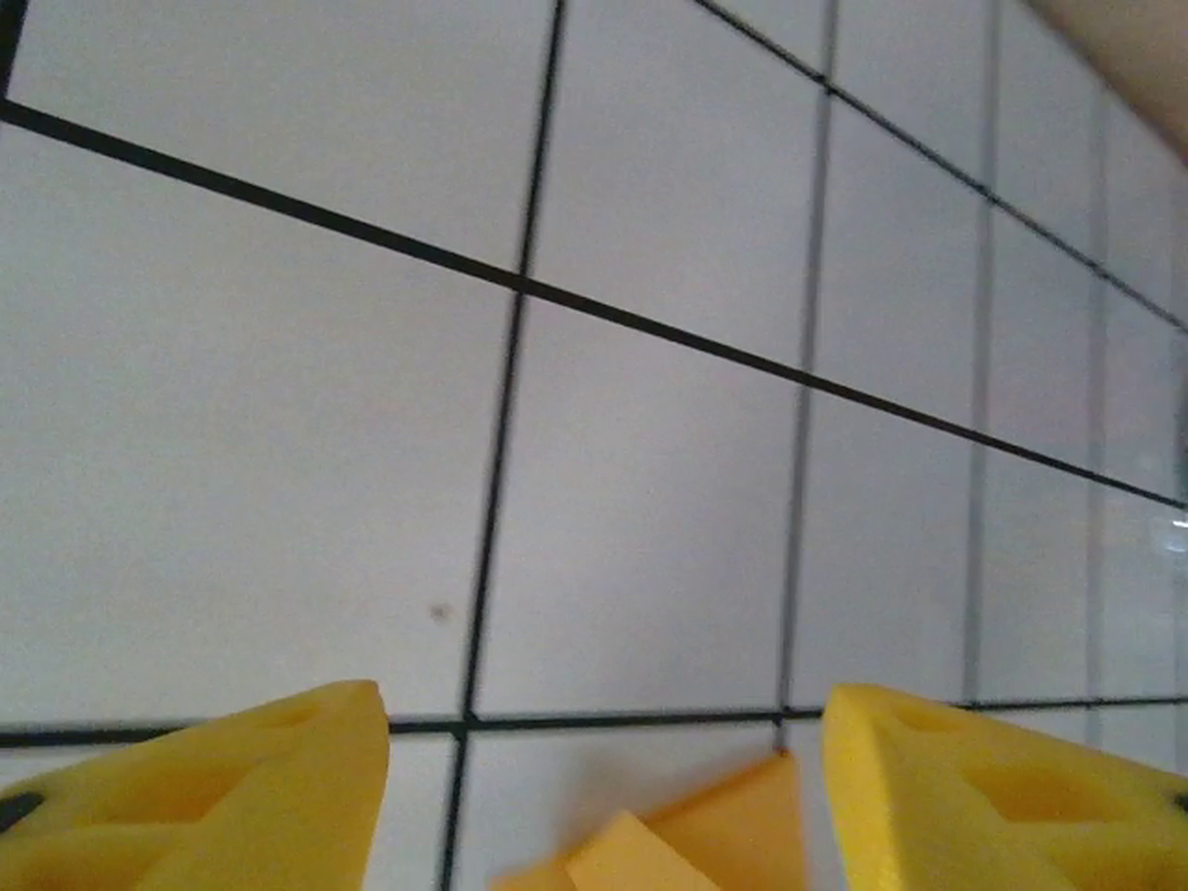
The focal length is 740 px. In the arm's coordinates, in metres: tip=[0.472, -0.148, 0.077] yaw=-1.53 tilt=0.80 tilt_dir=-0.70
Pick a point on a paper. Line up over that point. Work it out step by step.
Paper: at (715, 836)
Going straight down, the gripper lands at: (402, 642)
Error right in the picture ≈ 0.088 m
Error up in the picture ≈ -0.059 m
Picture right, in the arm's axes = (cos(yaw), sin(yaw)) = (cos(-1.53), sin(-1.53)) = (0.041, -0.999)
Picture up, in the arm's axes = (-sin(yaw), cos(yaw)) = (0.999, 0.041)
Move = error right × picture right + error up × picture up = 0.088 × (0.041, -0.999) + (-0.059) × (0.999, 0.041) = (-0.055, -0.090) m
New position = tip + move = (0.472, -0.148) + (-0.055, -0.090) = (0.417, -0.238) m
Length of the move = √((-0.055)² + (-0.090)²) = 0.105 m
Lined up to begin with (within 0.02 m)? 0.105 ≥ 0.02, so no
